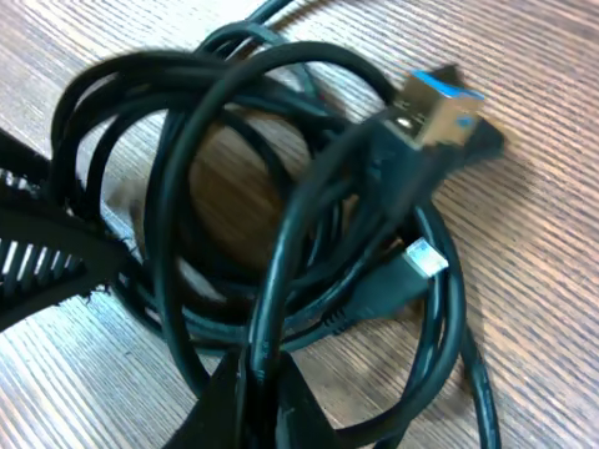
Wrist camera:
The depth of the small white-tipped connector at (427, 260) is twelve centimetres.
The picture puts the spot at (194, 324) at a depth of fifteen centimetres.
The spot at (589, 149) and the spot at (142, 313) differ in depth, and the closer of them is the spot at (589, 149).
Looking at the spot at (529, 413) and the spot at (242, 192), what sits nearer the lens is the spot at (529, 413).
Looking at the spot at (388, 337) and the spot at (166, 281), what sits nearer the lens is the spot at (166, 281).
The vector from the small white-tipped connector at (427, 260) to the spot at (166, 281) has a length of eight centimetres.
